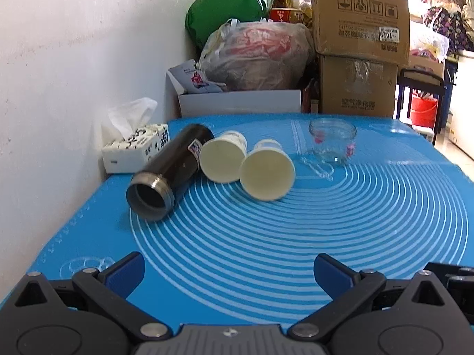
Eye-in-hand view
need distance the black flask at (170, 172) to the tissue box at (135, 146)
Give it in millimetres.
approx. 147 millimetres
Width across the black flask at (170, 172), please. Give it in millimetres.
approx. 58 millimetres
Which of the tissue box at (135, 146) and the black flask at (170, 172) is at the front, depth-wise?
the black flask
